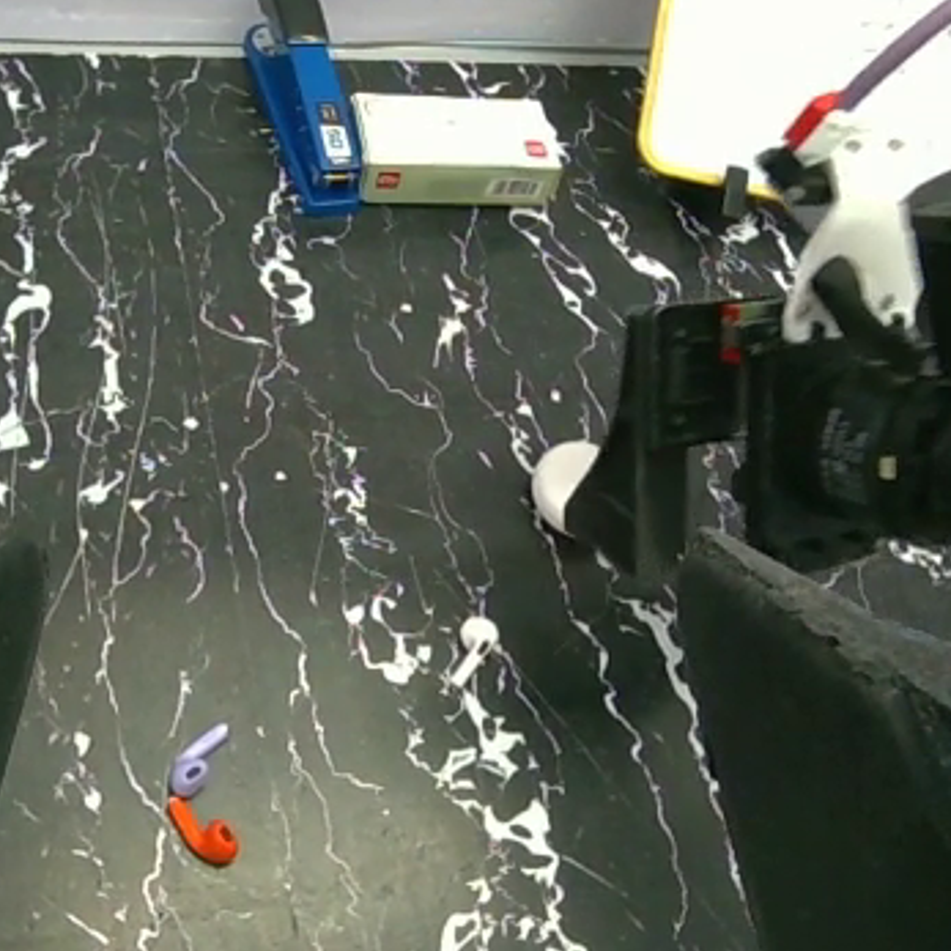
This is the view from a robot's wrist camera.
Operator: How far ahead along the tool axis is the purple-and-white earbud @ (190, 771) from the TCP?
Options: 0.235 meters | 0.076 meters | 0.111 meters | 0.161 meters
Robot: 0.076 meters
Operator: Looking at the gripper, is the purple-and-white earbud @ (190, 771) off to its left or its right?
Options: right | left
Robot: left
